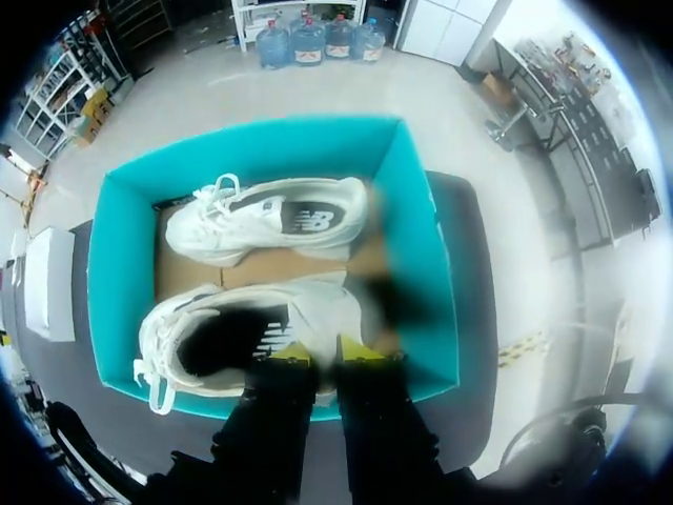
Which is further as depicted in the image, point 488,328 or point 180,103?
point 180,103

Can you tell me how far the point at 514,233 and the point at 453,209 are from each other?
1340 mm

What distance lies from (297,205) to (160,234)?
0.258m

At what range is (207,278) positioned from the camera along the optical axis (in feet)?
1.004

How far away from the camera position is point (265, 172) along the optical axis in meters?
0.280

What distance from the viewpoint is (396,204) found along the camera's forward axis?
0.864 feet

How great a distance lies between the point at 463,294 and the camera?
33.0 cm

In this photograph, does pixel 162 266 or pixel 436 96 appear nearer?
pixel 162 266

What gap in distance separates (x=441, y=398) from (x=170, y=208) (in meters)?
0.583

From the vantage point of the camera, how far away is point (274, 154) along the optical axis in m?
0.246

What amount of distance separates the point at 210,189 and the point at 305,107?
1362 mm

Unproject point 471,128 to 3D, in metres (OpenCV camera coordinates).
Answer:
(1.177, -1.046, 1.342)

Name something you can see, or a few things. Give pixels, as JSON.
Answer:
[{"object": "shoebox", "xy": [105, 284]}, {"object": "shoe", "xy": [172, 327]}]

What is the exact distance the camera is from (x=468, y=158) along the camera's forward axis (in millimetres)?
1256

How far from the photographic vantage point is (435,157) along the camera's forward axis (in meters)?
1.229

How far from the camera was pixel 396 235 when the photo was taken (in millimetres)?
277

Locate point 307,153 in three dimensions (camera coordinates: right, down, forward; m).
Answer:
(-0.027, -0.126, 0.253)

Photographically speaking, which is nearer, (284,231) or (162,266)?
(284,231)
